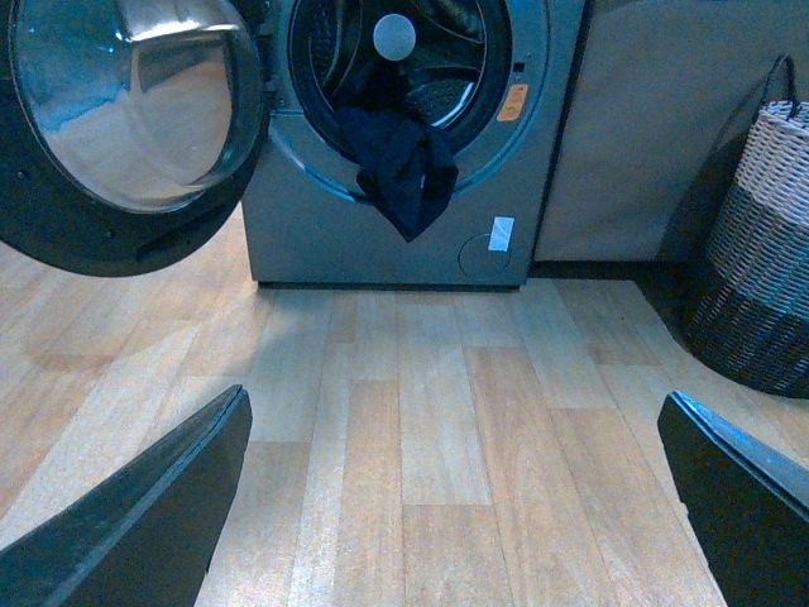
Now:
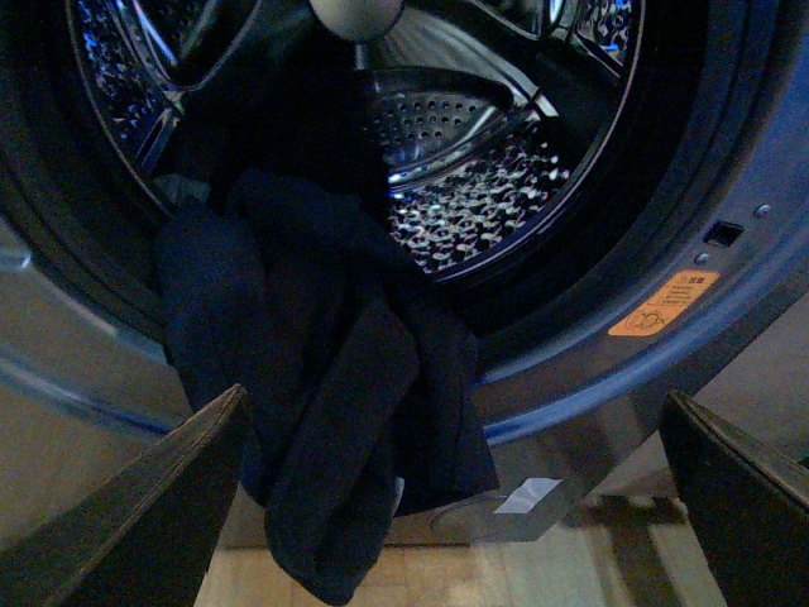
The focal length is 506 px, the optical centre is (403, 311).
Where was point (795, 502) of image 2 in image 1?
on the gripper
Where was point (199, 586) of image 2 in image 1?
on the gripper
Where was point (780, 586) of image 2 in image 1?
on the gripper
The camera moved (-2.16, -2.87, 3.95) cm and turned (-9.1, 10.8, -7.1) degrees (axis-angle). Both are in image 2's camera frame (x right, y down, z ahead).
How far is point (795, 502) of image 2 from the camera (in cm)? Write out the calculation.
Match in image 1: it moves with the camera, so can't triangulate
Depth: about 6.9 cm
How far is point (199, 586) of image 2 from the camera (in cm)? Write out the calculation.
Match in image 1: it moves with the camera, so can't triangulate
Depth: about 8.3 cm
